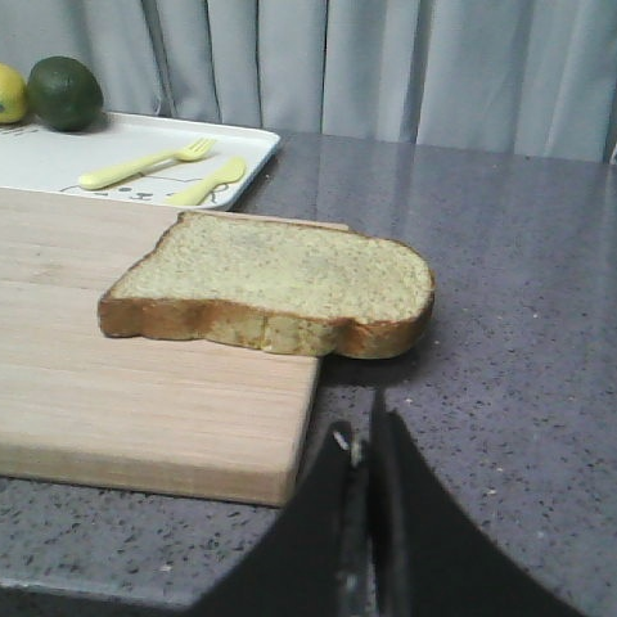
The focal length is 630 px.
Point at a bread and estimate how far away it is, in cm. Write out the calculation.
Pixel: (275, 286)
Endpoints: (127, 270), (432, 301)
Apparent span = √((432 - 127)² + (301 - 270)²) = 307 px
Real span ≈ 14.0 cm
Depth = focal length · real span / apparent span = 630 · 14.0 / 307 = 28.7 cm
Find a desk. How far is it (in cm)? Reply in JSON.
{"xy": [564, 386], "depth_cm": 29.9}
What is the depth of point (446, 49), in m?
0.695
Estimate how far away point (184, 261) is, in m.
0.304
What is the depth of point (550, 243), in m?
0.477
